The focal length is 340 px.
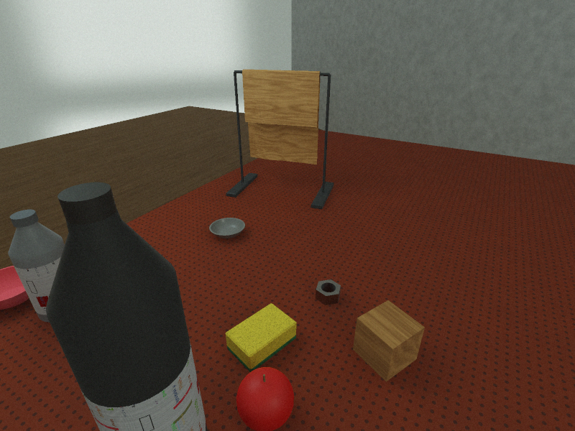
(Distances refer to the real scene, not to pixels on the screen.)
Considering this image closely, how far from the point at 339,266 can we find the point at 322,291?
107mm

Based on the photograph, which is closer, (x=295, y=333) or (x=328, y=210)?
(x=295, y=333)

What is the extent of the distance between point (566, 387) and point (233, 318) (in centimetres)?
45.7

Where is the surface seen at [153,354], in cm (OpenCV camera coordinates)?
(-9.7, 10.0, 24.3)

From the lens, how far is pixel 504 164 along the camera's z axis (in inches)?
45.81

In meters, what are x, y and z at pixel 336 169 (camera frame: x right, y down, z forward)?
(0.162, -0.155, 1.126)

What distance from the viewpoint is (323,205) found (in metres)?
0.870

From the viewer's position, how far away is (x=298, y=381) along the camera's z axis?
0.439m

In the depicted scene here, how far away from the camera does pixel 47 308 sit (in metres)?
0.229

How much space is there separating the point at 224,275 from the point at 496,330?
17.98 inches

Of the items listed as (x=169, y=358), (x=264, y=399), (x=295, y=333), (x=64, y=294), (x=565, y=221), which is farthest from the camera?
(x=565, y=221)

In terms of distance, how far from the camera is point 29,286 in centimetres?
49.7

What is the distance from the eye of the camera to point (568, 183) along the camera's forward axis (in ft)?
3.321

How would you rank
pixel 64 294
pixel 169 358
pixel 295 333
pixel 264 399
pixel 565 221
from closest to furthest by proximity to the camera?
pixel 64 294
pixel 169 358
pixel 264 399
pixel 295 333
pixel 565 221

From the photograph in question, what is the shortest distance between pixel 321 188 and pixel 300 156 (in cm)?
11.3

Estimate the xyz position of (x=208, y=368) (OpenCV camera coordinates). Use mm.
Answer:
(-107, 207, 457)

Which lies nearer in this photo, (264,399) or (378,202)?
(264,399)

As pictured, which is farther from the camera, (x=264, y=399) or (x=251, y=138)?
(x=251, y=138)

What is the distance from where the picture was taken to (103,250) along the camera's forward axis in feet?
0.708

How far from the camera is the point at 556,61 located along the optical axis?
6.944ft

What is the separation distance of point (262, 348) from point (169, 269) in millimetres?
240

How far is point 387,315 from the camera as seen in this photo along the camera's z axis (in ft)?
1.501

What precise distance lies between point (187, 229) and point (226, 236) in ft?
0.385
